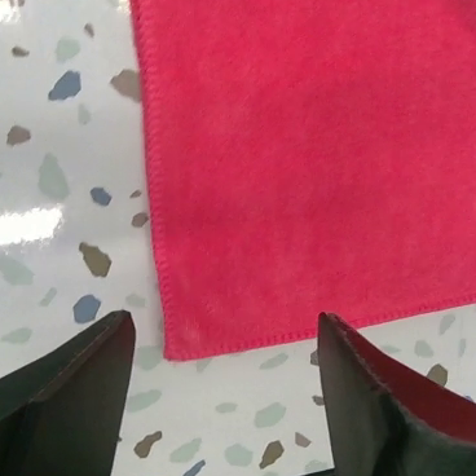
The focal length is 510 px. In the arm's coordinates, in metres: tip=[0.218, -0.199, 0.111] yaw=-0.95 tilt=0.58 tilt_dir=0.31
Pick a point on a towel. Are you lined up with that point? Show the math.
Towel: pixel (400, 117)
Spot straight below the gripper: (189, 230)
Offset right in the picture ≈ 0.103 m
Offset up in the picture ≈ 0.053 m
Picture right, in the arm's axes = (cos(yaw), sin(yaw)) = (cos(-0.95), sin(-0.95)) = (0.582, -0.813)
Picture up, in the arm's axes = (-sin(yaw), cos(yaw)) = (0.813, 0.582)
Move = offset right × picture right + offset up × picture up = 0.103 × (0.582, -0.813) + 0.053 × (0.813, 0.582) = (0.103, -0.053) m
Goal = tip + move = (0.218, -0.199) + (0.103, -0.053) = (0.321, -0.252) m
Length of the move = √(0.103² + (-0.053)²) = 0.116 m
Lined up (within 0.02 m)? 0.116 ≥ 0.02, so no
